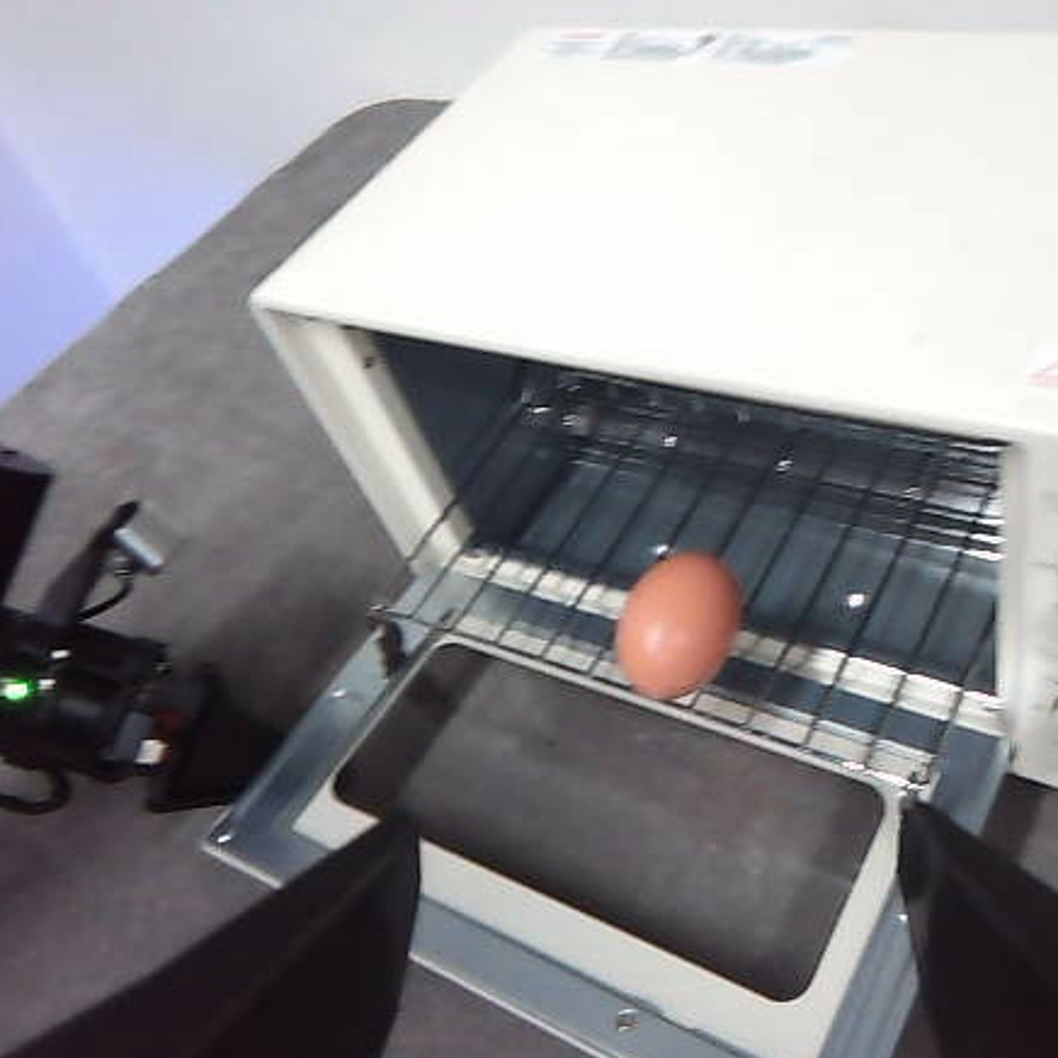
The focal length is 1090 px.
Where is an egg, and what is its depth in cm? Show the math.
Pixel: (678, 624)
Opposite edges: (653, 694), (704, 553)
Span in pixels = sqrt((704 - 653)**2 + (694 - 553)**2) = 150 px
Actual span ~ 5.8 cm
Depth = focal length * actual span / span in pixels = 1090 * 5.8 / 150 = 42.1 cm
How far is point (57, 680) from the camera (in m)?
0.426
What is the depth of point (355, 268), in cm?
41.4
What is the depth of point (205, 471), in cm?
69.5
